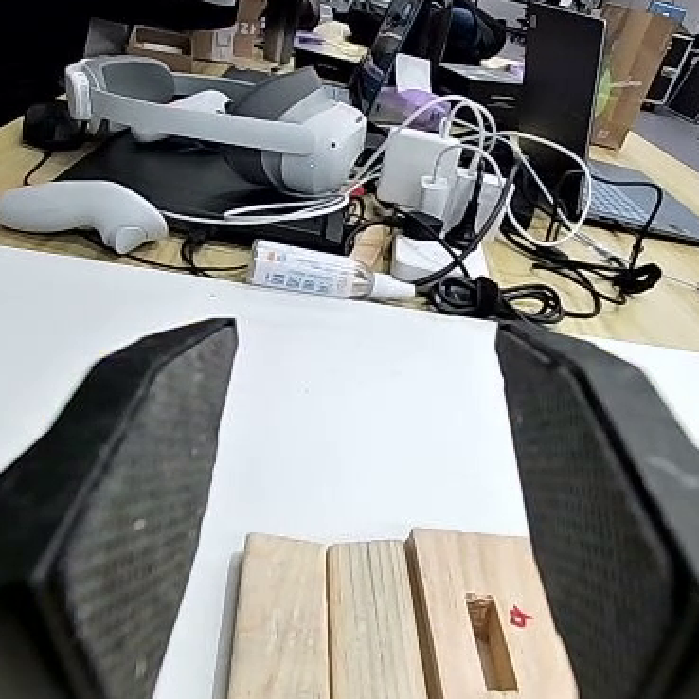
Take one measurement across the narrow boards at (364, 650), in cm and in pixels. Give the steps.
True span: about 3.4 cm
Edges: (330, 651), (419, 649)
Span in pixels = sqrt((419 - 330)^2 + (651 - 649)^2) = 89 px
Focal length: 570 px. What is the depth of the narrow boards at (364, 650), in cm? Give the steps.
Distance = focal length * true span / span in pixels = 570 * 3.4 / 89 = 21.8 cm
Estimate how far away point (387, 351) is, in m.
0.42
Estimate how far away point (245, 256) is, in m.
0.50
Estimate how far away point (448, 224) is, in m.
0.57
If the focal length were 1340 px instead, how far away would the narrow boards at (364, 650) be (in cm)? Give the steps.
Distance = focal length * true span / span in pixels = 1340 * 3.4 / 89 = 51.2 cm
